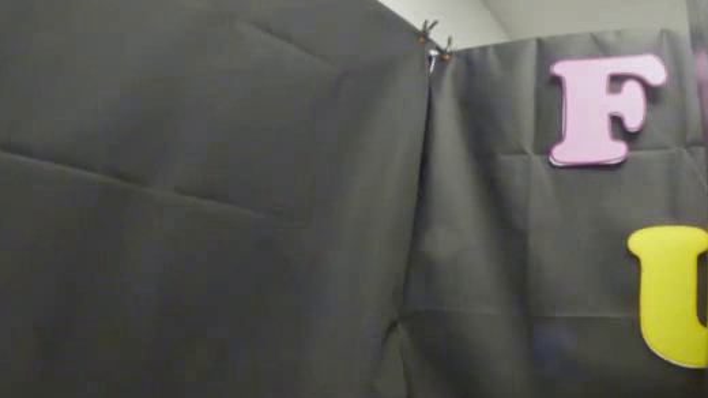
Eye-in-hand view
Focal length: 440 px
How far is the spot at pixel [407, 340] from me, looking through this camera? Measured from the camera, the spot at pixel [407, 340] is 1.363 m away.
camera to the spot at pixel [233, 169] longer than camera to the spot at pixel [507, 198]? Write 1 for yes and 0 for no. 0
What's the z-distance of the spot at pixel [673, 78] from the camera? The spot at pixel [673, 78] appears at a camera distance of 1.081 m.
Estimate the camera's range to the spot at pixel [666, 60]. The spot at pixel [666, 60] sits 1.116 m from the camera.
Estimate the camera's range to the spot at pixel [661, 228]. In this image, the depth of the spot at pixel [661, 228] is roughly 0.939 m.
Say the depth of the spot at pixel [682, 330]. The spot at pixel [682, 330] appears at a camera distance of 0.794 m.
